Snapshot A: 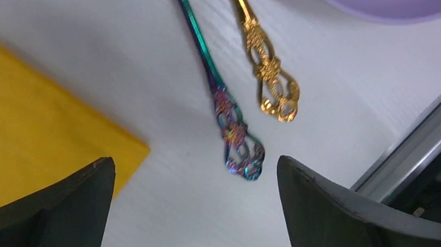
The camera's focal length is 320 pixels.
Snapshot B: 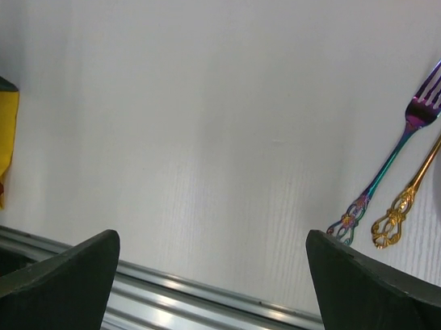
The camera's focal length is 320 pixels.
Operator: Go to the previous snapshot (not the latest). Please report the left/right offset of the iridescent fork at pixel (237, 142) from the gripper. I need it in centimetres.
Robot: 2.5 centimetres right or so.
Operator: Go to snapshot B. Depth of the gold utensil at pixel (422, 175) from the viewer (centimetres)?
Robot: I'd say 28.2 centimetres.
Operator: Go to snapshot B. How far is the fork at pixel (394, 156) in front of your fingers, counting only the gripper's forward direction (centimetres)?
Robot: The fork at pixel (394, 156) is 13.1 centimetres ahead.
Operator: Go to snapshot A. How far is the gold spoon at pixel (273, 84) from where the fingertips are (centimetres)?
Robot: 7.0 centimetres, roughly.
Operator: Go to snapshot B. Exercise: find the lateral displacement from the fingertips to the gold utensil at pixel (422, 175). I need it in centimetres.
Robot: 18.6 centimetres right, more or less.
